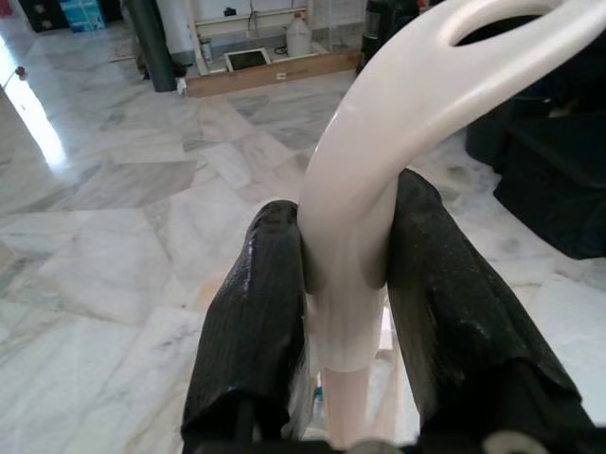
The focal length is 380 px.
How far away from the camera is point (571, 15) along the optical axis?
77 mm

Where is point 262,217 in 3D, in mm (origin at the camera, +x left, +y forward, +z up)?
(10, 91, 2)

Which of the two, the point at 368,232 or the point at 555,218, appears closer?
the point at 368,232

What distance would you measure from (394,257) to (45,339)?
107.1cm

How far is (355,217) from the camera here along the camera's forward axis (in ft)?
0.228

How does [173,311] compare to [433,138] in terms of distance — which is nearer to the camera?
[433,138]

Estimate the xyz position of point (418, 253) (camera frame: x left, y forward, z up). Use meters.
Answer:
(-0.019, 0.065, -0.005)

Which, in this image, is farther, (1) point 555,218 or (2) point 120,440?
(1) point 555,218

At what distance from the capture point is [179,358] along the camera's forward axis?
0.845m

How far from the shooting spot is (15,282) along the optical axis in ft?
3.423

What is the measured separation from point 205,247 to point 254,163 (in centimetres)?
43.9

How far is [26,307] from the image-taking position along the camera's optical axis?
97.4 cm

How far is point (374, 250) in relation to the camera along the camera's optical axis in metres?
0.078

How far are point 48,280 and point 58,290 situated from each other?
0.188ft

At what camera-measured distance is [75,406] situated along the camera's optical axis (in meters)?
0.787

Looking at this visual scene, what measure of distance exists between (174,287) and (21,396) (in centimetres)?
37.6

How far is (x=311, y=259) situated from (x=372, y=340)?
1.73 inches

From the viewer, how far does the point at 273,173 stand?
134.4 cm

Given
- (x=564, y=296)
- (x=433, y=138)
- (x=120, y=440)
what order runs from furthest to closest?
1. (x=564, y=296)
2. (x=120, y=440)
3. (x=433, y=138)

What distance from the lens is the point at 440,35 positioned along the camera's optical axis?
0.225ft

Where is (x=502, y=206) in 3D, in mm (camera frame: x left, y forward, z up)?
(-588, 1138, 55)

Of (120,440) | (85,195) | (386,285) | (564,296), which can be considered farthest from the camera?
(85,195)

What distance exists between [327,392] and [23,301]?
3.758 feet
